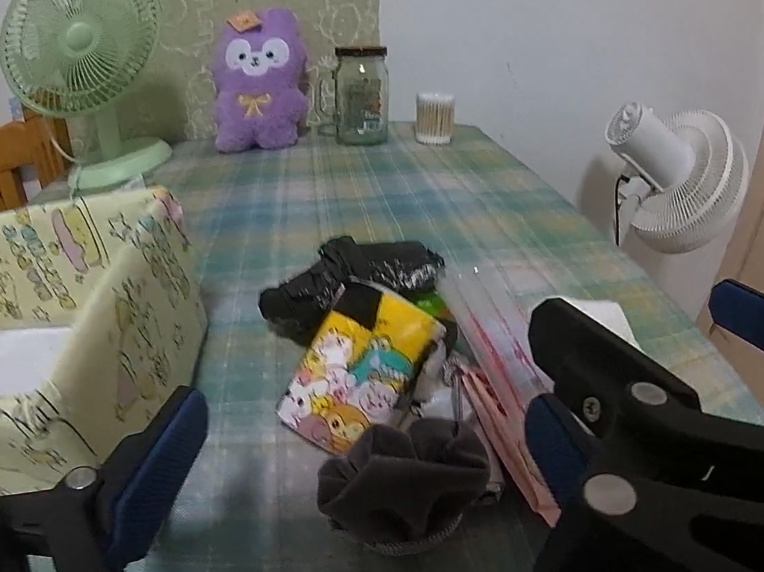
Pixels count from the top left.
Seen from the camera, the purple plush lies at a depth of 20.5 in.
As the crow flies, the yellow cartoon tissue pack at <368, 350> to the purple plush at <257, 67> is 19.3 in.
The real-world length of the yellow cartoon tissue pack at <368, 350> comes to approximately 2.9 in.
